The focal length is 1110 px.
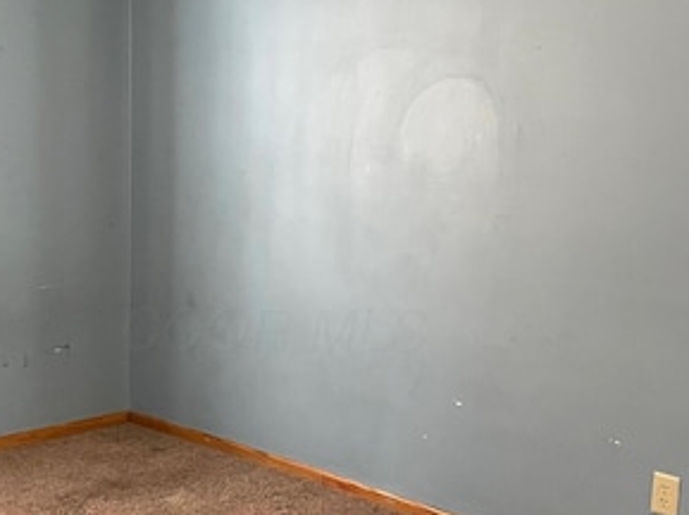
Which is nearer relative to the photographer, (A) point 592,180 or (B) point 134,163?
(A) point 592,180

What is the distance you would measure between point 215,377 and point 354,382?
68 centimetres

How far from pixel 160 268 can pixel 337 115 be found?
41.8 inches

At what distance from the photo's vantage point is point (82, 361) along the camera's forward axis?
428 cm

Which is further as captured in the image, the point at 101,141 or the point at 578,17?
the point at 101,141

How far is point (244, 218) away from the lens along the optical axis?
3989 millimetres

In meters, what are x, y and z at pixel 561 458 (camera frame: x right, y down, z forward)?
(0.62, 0.58, 3.19)

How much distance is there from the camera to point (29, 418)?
4.12 metres

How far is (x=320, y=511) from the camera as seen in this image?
3.53m

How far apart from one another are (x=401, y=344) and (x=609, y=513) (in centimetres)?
84

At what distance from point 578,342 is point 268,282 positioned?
123cm

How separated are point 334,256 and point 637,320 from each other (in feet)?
3.58

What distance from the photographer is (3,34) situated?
3.90 metres

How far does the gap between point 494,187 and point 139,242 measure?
1654 mm

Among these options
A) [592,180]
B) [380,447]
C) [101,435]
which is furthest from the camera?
[101,435]

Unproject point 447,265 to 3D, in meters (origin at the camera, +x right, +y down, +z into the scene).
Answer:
(0.31, 0.03, 3.42)

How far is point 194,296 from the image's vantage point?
4.20 m

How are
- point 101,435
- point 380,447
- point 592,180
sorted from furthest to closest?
point 101,435 > point 380,447 > point 592,180

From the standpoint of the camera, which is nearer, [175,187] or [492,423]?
[492,423]

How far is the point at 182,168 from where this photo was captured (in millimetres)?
4187

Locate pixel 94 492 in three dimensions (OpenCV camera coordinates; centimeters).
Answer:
(-83, 78, 361)

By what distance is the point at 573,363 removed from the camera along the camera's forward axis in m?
3.15

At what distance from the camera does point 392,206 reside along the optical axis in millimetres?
3540
